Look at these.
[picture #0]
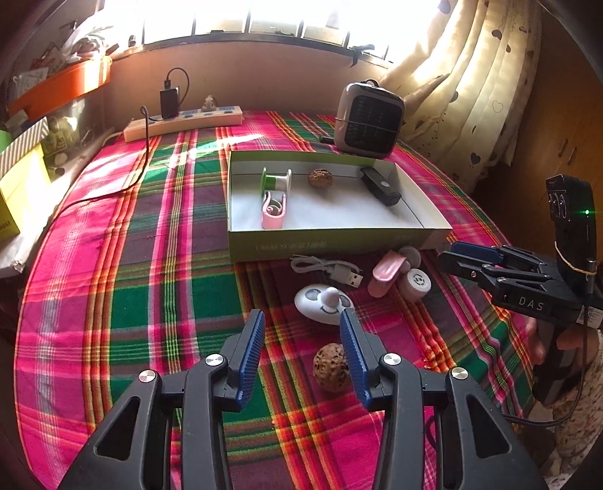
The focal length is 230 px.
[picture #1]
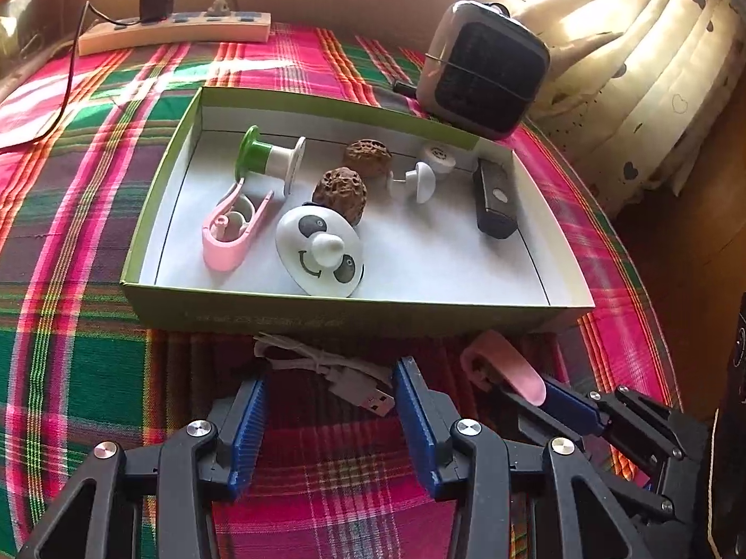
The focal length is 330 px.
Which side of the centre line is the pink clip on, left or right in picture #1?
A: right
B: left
B: left

